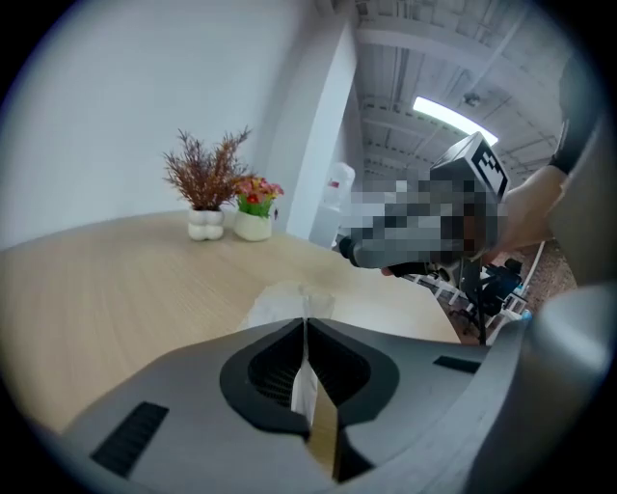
From where the picture was taken, pixel (303, 122) is about 80 centimeters away.
Seen from the camera, of pixel (430, 306) and pixel (326, 205) the further one is pixel (326, 205).
The estimated depth of pixel (208, 325) from the camera is 15 centimeters.
In this image, the depth of pixel (253, 293) is roughly 24 centimeters.
The depth of pixel (228, 243) is 38 centimeters.
